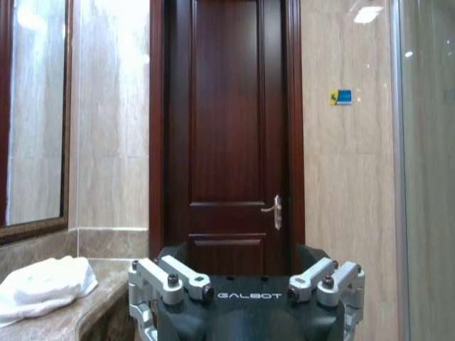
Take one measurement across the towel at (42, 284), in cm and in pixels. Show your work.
Actual span ≈ 16.2 cm
Opposite edges: (35, 263), (51, 311)
Span in pixels = √((51 - 35)² + (311 - 263)²) = 51 px
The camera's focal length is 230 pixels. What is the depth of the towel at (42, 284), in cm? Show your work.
Depth = focal length · actual span / span in pixels = 230 · 16.2 / 51 = 73.1 cm
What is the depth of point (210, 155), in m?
1.326
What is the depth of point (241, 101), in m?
1.345
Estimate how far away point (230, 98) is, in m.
1.344
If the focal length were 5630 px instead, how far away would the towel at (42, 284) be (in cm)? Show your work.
Depth = focal length · actual span / span in pixels = 5630 · 16.2 / 51 = 1788.4 cm
